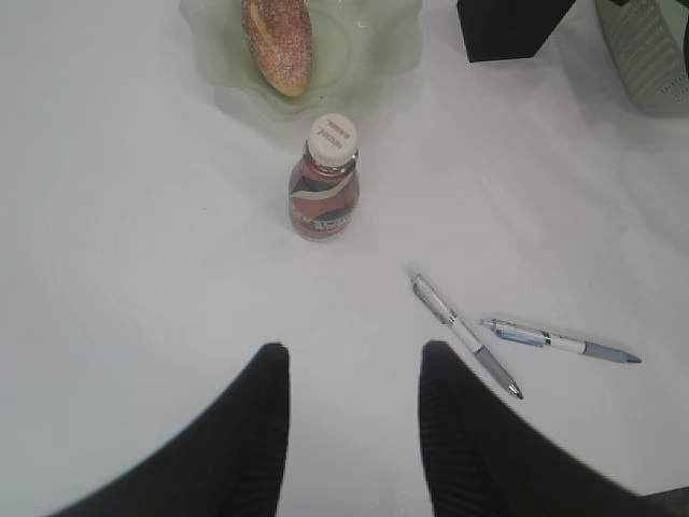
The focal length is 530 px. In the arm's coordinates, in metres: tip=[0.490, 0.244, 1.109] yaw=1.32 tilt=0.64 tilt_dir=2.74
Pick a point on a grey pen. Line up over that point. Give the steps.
Grey pen: at (424, 291)
Where the gripper would land: (303, 381)
Gap right in the picture ≈ 0.106 m
Gap up in the picture ≈ 0.079 m
Picture right, in the arm's axes = (cos(yaw), sin(yaw)) = (cos(1.32), sin(1.32)) = (0.248, 0.969)
Picture up, in the arm's axes = (-sin(yaw), cos(yaw)) = (-0.969, 0.248)
Move = gap right × picture right + gap up × picture up = 0.106 × (0.248, 0.969) + 0.079 × (-0.969, 0.248) = (-0.050, 0.122) m
Target = tip + move = (0.490, 0.244) + (-0.050, 0.122) = (0.440, 0.366) m
Distance to move = √((-0.050)² + 0.122²) = 0.132 m
Already lined up (within 0.02 m)? 0.132 ≥ 0.02, so no
